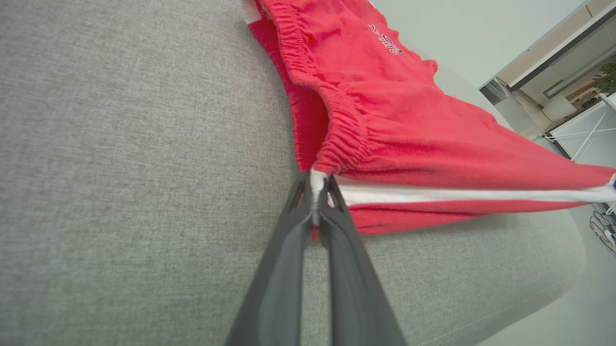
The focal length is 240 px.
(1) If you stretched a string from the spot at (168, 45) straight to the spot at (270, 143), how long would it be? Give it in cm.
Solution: I get 8.6 cm.
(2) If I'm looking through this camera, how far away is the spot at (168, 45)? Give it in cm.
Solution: Roughly 13.9 cm from the viewpoint.
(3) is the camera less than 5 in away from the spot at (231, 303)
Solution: Yes
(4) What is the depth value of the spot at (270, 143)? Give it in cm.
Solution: 14.3 cm, roughly.
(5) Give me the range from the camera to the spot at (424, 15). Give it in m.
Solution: Its depth is about 0.740 m.
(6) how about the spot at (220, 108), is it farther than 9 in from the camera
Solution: No
